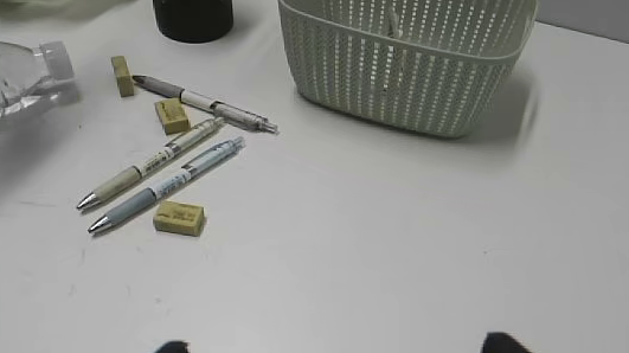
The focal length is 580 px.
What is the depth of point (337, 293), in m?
0.405
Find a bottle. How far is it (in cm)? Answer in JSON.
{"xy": [6, 76], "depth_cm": 51.3}
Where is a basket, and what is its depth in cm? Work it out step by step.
Location: (417, 64)
Edges: (290, 68), (512, 68)
Apparent size = 512 - 290 = 222 px
Actual size ~ 18.6 cm
Depth = focal length * actual size / apparent size = 580 * 18.6 / 222 = 48.6 cm
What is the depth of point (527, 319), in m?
0.401
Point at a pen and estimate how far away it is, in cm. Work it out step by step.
Location: (225, 149)
Edges: (90, 233), (241, 138)
Apparent size = sqrt((241 - 90)**2 + (233 - 138)**2) = 178 px
Actual size ~ 14.4 cm
Depth = focal length * actual size / apparent size = 580 * 14.4 / 178 = 46.9 cm
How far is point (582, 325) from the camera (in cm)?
40.1
